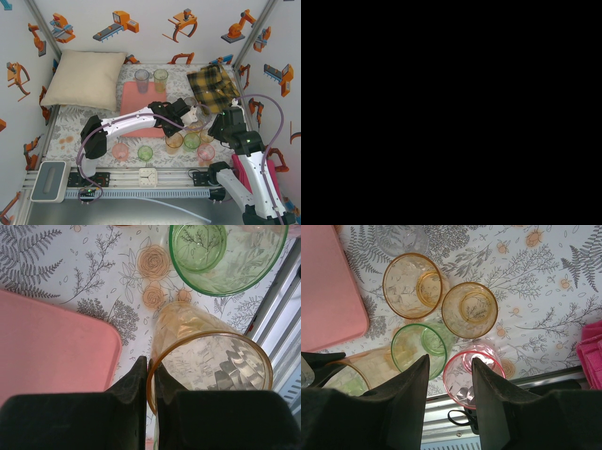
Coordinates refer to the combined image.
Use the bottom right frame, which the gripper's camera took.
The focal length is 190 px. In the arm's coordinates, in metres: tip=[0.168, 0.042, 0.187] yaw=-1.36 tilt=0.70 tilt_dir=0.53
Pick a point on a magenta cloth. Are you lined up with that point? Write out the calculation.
Magenta cloth: pixel (593, 351)
Where the gripper would land, going straight down: (471, 334)
Error right in the image ≈ 0.155 m
Error up in the image ≈ -0.018 m
Image right, in the arm's axes = (cos(yaw), sin(yaw)) = (cos(-1.36), sin(-1.36)) = (0.209, -0.978)
Image up, in the arm's axes = (-sin(yaw), cos(yaw)) = (0.978, 0.209)
Move = error right * image right + error up * image up = 0.155 * (0.209, -0.978) + (-0.018) * (0.978, 0.209) = (0.015, -0.155) m
New position = tip + move = (0.168, 0.042) + (0.015, -0.155) = (0.183, -0.113) m
Length of the move = sqrt(0.015^2 + (-0.155)^2) = 0.156 m
Lined up (within 0.02 m)? 0.156 >= 0.02, so no
